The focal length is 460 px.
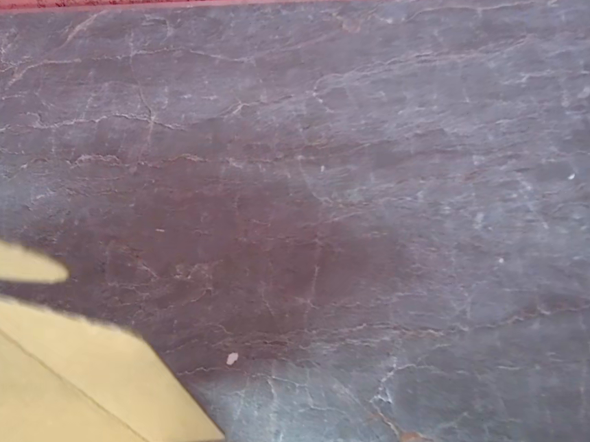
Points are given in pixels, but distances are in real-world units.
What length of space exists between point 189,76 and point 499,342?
10.85 inches

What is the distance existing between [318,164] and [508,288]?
0.410 ft

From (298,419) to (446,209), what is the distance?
14.1cm

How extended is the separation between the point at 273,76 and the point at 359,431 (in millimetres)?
241

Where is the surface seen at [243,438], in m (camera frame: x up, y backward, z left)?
(-0.106, -0.234, 0.028)

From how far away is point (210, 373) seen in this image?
25.2 centimetres

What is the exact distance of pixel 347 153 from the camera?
0.32 meters

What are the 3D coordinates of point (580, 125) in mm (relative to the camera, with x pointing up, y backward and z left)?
(49, -314, -156)

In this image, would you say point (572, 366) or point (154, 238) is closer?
point (572, 366)

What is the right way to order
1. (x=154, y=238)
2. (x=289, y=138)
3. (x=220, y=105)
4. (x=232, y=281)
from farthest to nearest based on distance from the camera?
(x=220, y=105)
(x=289, y=138)
(x=154, y=238)
(x=232, y=281)

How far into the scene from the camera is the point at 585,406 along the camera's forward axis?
237 mm

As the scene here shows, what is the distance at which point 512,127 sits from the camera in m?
0.32

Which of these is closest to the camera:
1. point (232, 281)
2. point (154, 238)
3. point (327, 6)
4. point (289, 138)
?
point (232, 281)

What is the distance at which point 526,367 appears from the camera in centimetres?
24.6

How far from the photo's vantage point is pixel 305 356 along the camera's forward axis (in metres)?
0.25

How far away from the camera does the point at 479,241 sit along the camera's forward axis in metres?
0.28

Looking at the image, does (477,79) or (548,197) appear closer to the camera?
(548,197)

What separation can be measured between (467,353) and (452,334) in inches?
0.42

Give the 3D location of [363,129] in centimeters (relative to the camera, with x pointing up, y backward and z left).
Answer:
(5.5, -32.8, -4.0)

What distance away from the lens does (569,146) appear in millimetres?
306

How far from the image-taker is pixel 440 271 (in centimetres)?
27.4

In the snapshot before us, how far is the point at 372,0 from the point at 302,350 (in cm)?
26.5
